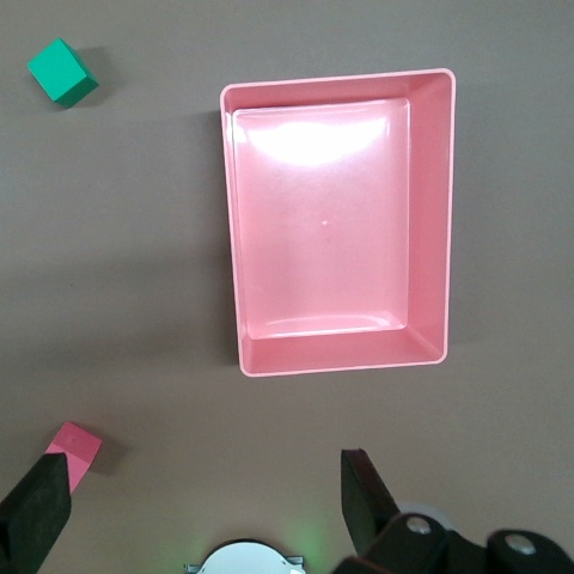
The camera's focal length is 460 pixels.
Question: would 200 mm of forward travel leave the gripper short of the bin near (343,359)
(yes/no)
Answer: Yes

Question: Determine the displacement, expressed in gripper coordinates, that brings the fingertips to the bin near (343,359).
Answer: Right: 145 mm, down: 72 mm, forward: 391 mm

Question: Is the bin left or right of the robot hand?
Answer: Right

